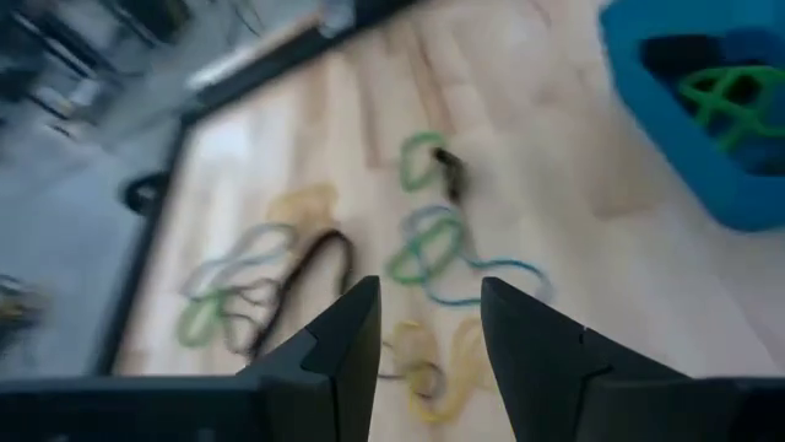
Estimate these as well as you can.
- how far is the blue bin near 740,195 off the gripper centerline, left or right?
- 171 mm right
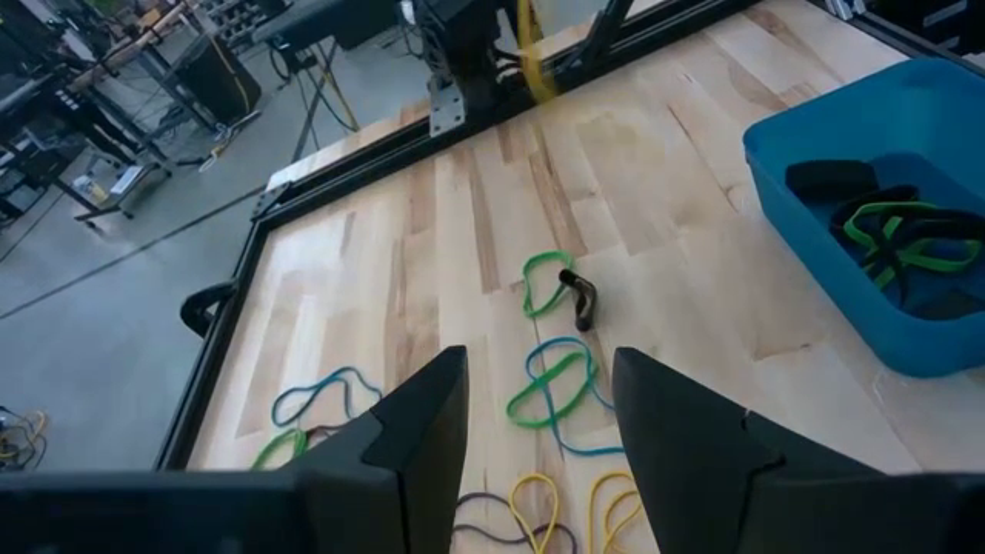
- how far is the blue bin near 901,120 off the gripper centerline, left or right?
- 273 mm right
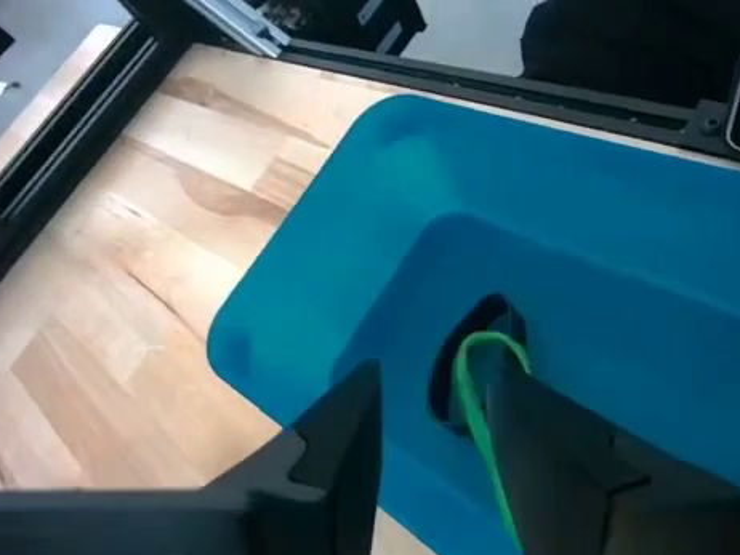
- how far is the blue bin near 695,274 off the gripper centerline, left or right?
- 99 mm right
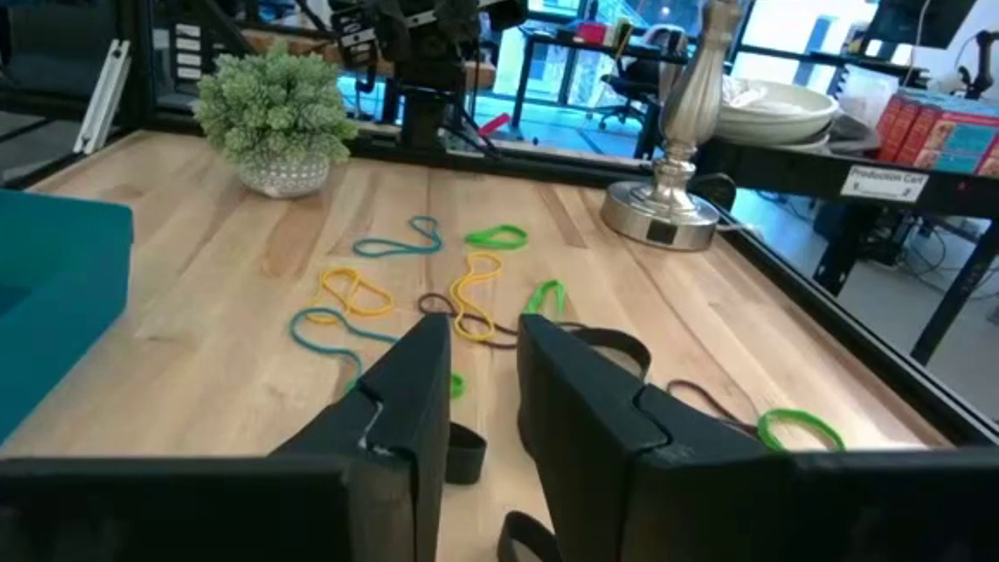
- how far is the shallow teal bin near 9,258 off the gripper centerline, left or right?
- 300 mm left
